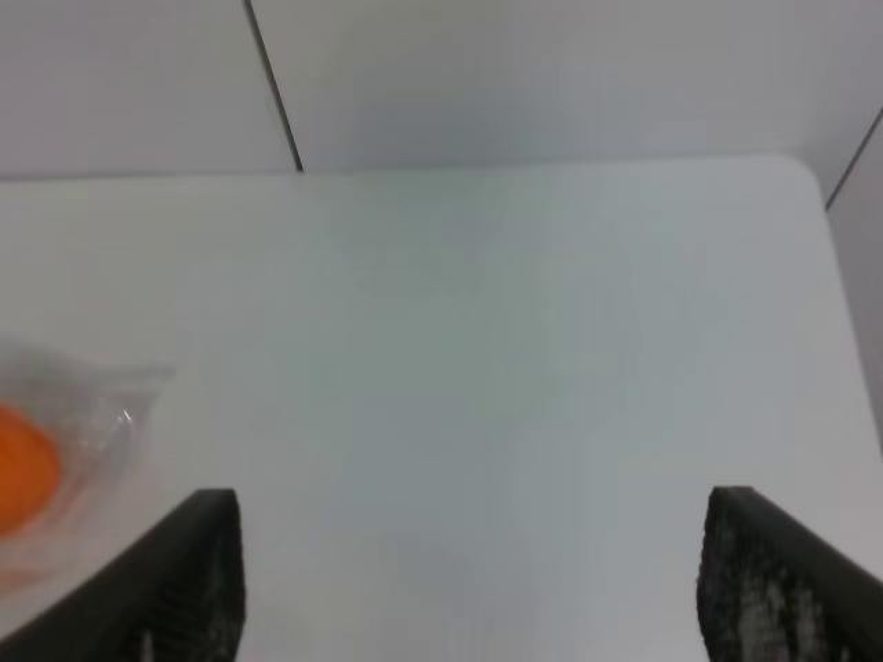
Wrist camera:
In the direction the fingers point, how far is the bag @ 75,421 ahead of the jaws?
34.8 cm
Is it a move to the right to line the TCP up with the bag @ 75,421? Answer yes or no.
no
